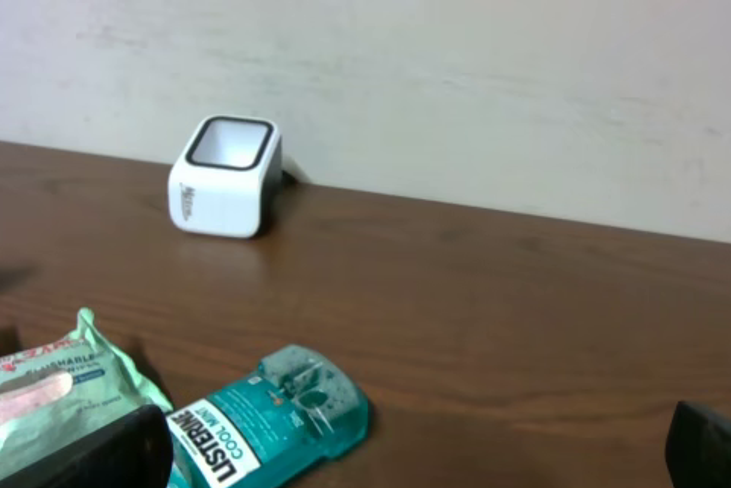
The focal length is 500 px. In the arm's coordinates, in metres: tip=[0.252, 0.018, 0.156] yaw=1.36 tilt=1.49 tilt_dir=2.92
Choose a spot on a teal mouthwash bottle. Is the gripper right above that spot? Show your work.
Teal mouthwash bottle: pixel (283, 420)
Spot straight below the gripper: below the picture
Gap right in the picture: about -0.058 m
Gap up in the picture: about 0.125 m
Picture right, in the arm's axes = (cos(yaw), sin(yaw)) = (cos(1.36), sin(1.36)) = (0.209, 0.978)
Picture up, in the arm's axes = (-sin(yaw), cos(yaw)) = (-0.978, 0.209)
Move = gap right * picture right + gap up * picture up = -0.058 * (0.209, 0.978) + 0.125 * (-0.978, 0.209) = (-0.134, -0.031) m
Goal = tip + move = (0.252, 0.018) + (-0.134, -0.031) = (0.118, -0.013) m
Distance to move = sqrt((-0.134)^2 + (-0.031)^2) = 0.138 m
Lined up (within 0.02 m)? 0.138 >= 0.02, so no
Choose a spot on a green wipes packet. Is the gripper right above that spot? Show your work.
Green wipes packet: pixel (26, 403)
Spot straight below the gripper: below the picture
Gap right in the picture: about -0.187 m
Gap up in the picture: about 0.117 m
Picture right, in the arm's axes = (cos(yaw), sin(yaw)) = (cos(1.36), sin(1.36)) = (0.209, 0.978)
Picture up, in the arm's axes = (-sin(yaw), cos(yaw)) = (-0.978, 0.209)
Move = gap right * picture right + gap up * picture up = -0.187 * (0.209, 0.978) + 0.117 * (-0.978, 0.209) = (-0.154, -0.158) m
Goal = tip + move = (0.252, 0.018) + (-0.154, -0.158) = (0.098, -0.140) m
Distance to move = sqrt((-0.154)^2 + (-0.158)^2) = 0.221 m
Lined up (within 0.02 m)? 0.221 >= 0.02, so no
